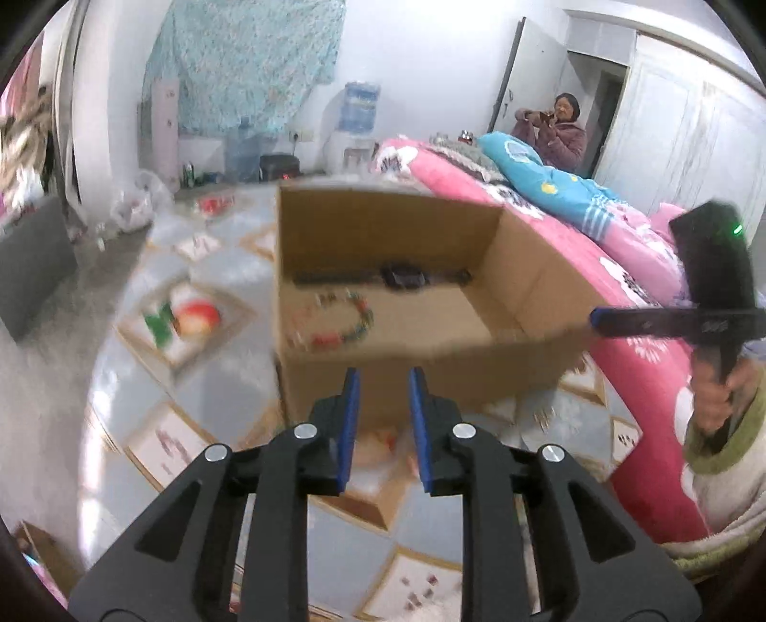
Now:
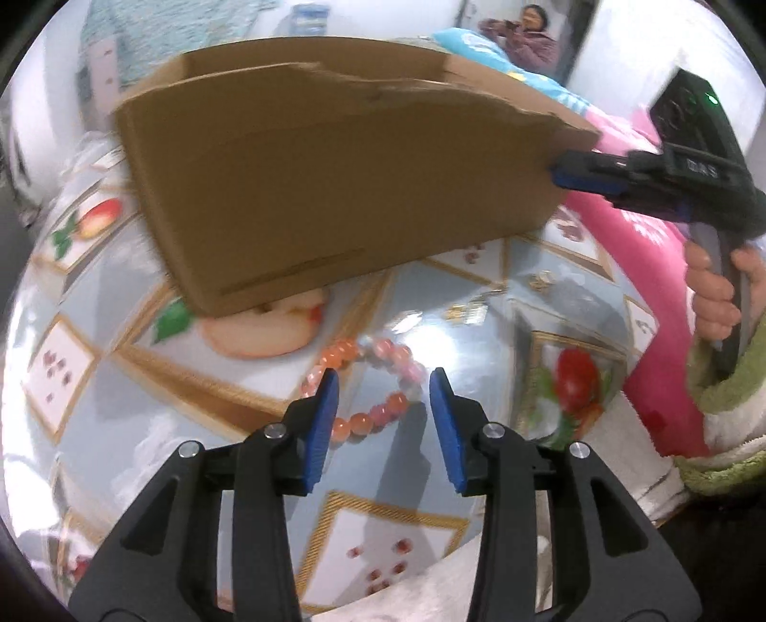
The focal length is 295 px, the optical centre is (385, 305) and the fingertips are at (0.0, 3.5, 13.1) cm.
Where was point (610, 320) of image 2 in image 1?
[594, 440]
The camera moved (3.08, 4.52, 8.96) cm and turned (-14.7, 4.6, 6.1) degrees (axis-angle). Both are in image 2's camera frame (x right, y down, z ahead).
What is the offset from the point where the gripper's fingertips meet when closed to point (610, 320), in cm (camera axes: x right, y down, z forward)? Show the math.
Match in image 1: (594, 440)
Lens distortion: too large to triangulate
Estimated depth ≈ 19.9 cm
Right of the camera ≈ 19.4 cm
Down from the camera ≈ 1.3 cm
From the fingertips = (right, down, depth) - fingertips = (19.4, 1.3, 19.9) - (0.0, 3.5, 13.1) = (19.4, -2.2, 6.8) cm
Between the fingers? no
